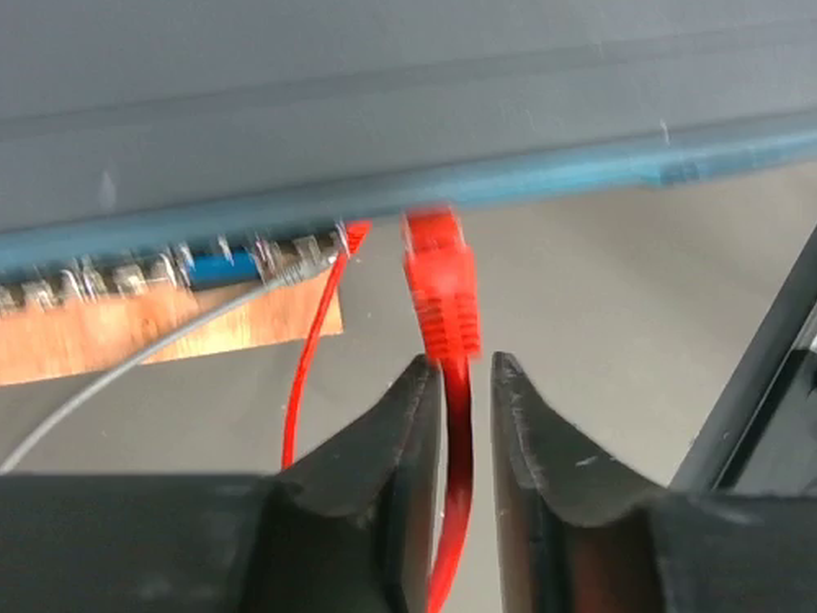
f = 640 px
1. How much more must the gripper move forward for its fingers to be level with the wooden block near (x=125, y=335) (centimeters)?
I'd say 13.1cm.
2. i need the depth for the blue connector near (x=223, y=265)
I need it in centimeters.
That's 10.8cm.
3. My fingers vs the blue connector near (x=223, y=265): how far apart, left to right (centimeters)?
It comes to 4.1cm left.
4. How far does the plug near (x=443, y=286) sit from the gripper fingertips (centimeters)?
Around 3.1cm to the plug near (x=443, y=286).
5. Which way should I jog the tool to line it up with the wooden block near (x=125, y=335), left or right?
Pretty sure it's left.
